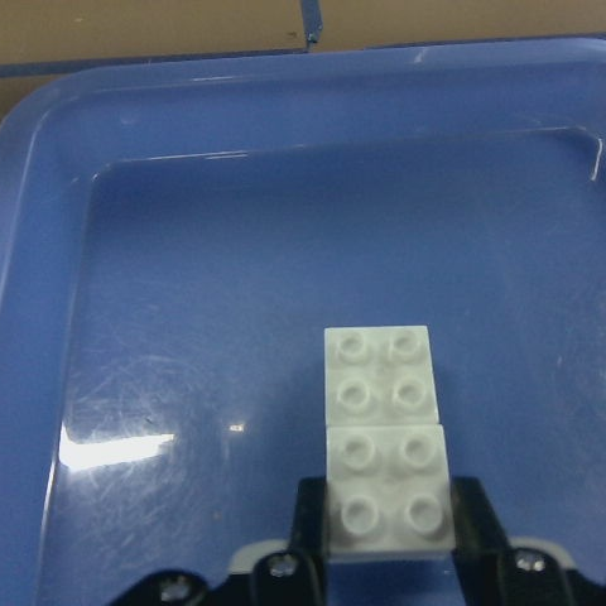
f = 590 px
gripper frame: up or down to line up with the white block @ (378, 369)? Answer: up
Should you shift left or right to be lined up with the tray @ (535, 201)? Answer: right
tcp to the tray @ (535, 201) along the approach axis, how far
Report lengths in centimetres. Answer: 9.0
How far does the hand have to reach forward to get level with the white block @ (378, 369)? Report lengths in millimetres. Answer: 17
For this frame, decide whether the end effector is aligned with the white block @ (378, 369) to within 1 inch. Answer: No
